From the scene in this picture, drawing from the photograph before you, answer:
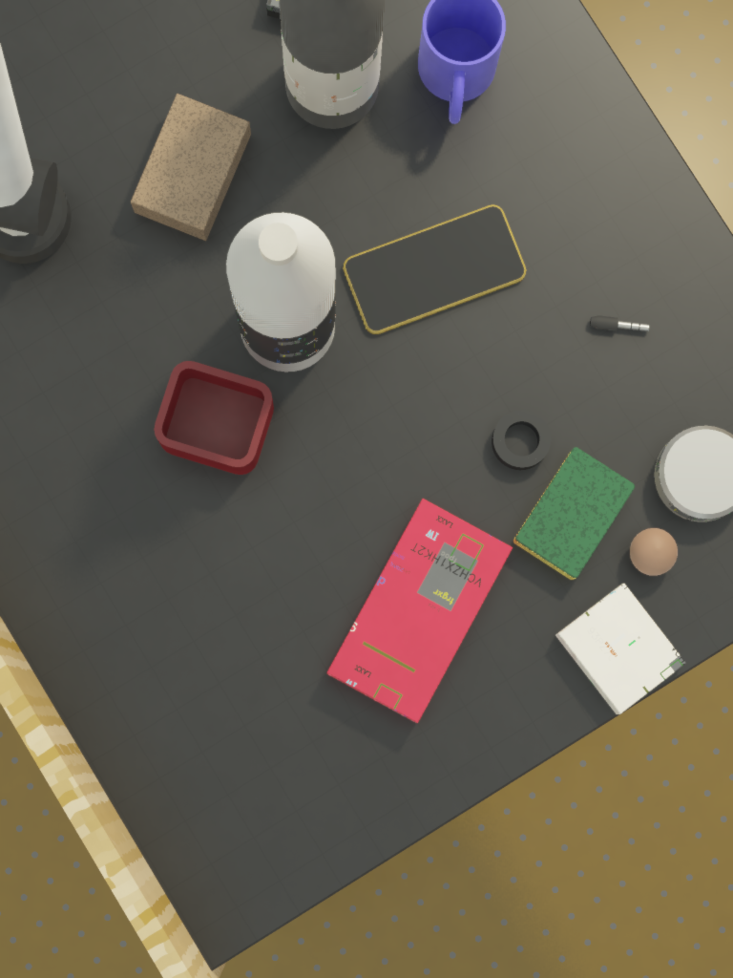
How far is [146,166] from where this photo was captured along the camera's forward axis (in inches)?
70.81

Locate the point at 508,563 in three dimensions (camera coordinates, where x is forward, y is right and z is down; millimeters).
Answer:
(1798, 129, 68)

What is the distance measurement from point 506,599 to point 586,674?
9.9cm

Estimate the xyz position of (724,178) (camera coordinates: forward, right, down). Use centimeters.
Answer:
(276.1, 50.2, -43.5)

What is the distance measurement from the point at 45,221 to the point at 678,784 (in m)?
1.316

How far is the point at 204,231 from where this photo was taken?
5.909ft

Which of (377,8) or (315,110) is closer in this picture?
(377,8)

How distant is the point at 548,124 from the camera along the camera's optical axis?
6.068 ft

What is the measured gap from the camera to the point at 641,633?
176.5 cm

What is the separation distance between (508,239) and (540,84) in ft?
0.508

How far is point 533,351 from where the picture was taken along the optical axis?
1823mm

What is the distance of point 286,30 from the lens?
1.647 m

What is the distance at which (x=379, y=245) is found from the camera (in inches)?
71.88

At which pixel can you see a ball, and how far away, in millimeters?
(653,551), 1759 millimeters

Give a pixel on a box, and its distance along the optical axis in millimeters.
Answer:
(620, 648), 1763 millimeters

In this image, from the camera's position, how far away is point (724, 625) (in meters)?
1.794

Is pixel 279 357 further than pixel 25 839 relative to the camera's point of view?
No

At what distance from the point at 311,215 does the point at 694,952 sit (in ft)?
4.192

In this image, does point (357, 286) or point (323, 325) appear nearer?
point (323, 325)
